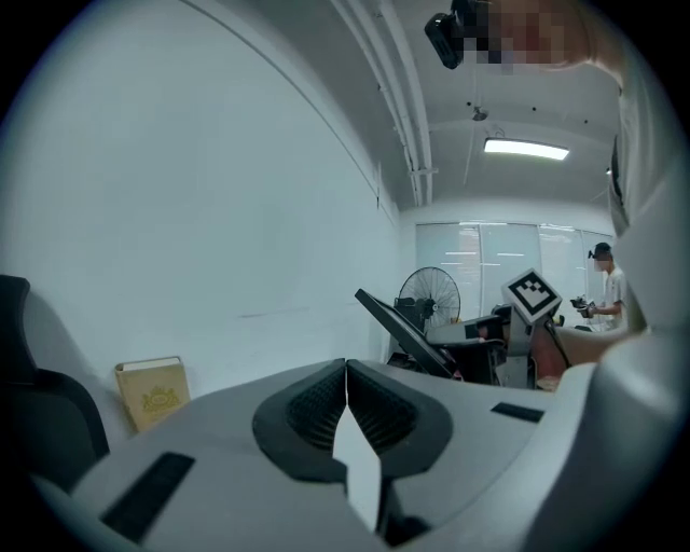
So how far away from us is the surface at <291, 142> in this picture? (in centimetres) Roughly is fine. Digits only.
59
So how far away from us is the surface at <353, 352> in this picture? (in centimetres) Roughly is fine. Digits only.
114
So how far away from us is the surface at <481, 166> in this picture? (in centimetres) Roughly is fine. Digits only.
203
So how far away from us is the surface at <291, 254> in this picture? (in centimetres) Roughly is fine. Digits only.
64
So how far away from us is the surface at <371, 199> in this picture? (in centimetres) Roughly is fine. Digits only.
147
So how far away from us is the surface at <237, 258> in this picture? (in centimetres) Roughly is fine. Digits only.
44
